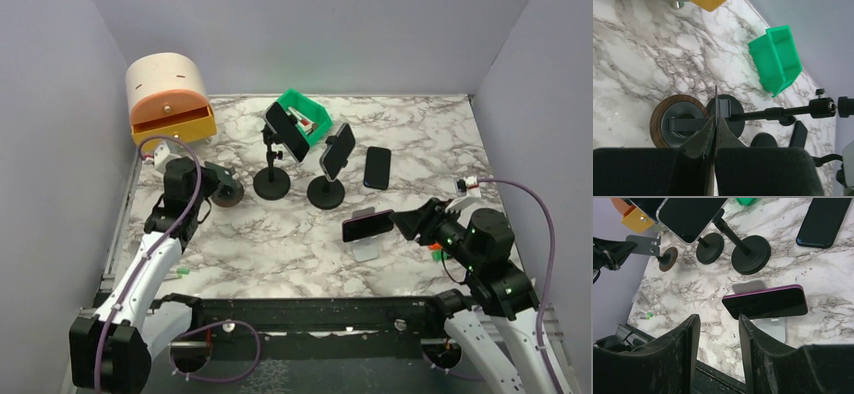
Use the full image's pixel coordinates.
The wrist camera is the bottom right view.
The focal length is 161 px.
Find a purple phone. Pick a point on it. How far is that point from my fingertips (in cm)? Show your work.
Where the fingertips would meet: pixel (718, 318), depth ≈ 14.9 cm
Purple phone: pixel (766, 302), depth ≈ 28.0 cm
Ahead = object depth - fingertip depth = 28.0 - 14.9 = 13.1 cm
Right of the fingertips ≈ 7.9 cm
Down from the fingertips ≈ -1.1 cm
Total distance = √(ahead² + right² + down²) = √(13.1² + 7.9² + (-1.1)²) = 15.3 cm
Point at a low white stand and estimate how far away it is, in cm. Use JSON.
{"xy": [766, 328], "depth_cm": 35.1}
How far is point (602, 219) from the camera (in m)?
0.675
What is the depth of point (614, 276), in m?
0.730
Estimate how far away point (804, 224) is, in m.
0.362
